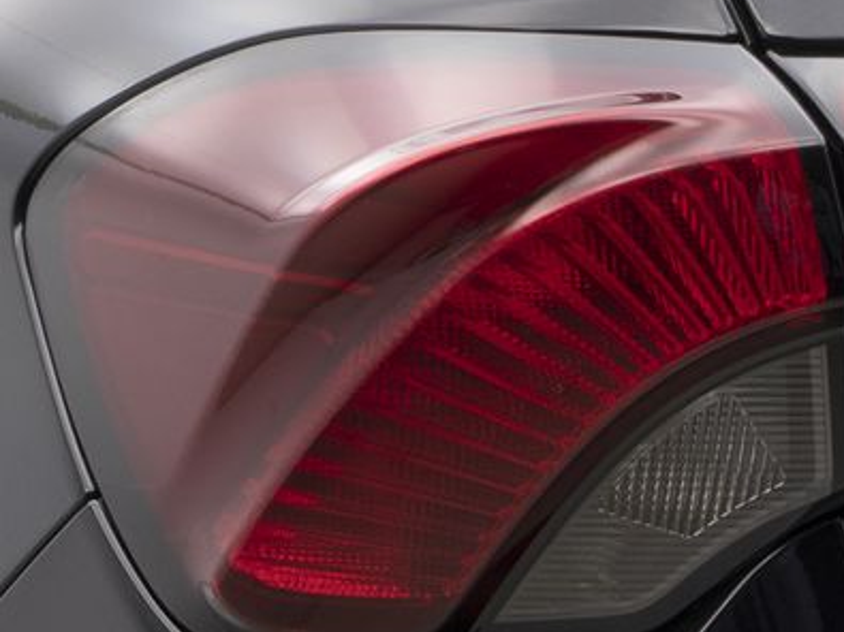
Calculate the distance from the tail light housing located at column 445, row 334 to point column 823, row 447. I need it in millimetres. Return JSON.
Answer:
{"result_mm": 130}
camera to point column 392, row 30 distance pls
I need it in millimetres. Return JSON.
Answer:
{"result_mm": 1114}
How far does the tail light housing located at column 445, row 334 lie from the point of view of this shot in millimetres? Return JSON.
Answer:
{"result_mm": 1089}
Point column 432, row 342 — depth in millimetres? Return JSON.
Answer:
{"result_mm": 1089}
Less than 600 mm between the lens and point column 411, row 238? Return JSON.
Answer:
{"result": false}
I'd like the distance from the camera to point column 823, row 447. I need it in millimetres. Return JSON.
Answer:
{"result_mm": 1106}
